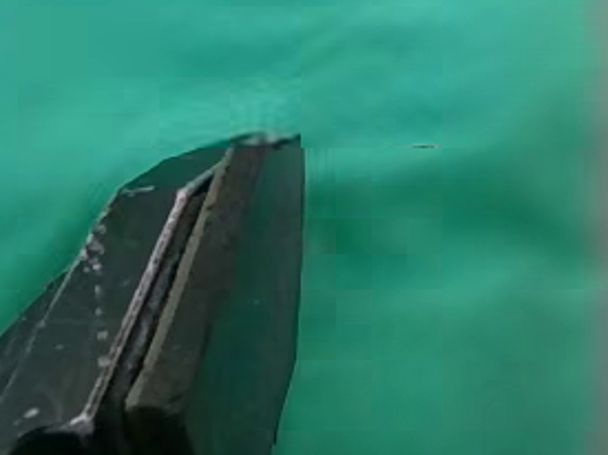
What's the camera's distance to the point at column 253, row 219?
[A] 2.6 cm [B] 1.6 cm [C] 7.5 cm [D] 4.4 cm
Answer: [C]
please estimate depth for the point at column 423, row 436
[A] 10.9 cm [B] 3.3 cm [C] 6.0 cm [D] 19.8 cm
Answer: [A]
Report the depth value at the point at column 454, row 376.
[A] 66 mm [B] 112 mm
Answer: [B]
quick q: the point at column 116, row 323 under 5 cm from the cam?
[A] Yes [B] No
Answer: [B]
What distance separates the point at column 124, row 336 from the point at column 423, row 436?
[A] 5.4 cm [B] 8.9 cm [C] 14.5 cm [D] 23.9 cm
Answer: [A]
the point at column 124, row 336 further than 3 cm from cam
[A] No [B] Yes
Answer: [B]
